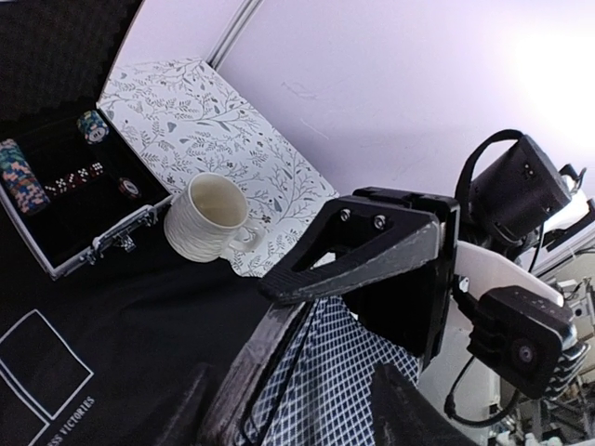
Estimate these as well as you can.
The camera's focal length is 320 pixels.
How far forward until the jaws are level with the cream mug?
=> around 27.1 centimeters
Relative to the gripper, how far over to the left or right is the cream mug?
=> left 12.2 centimeters
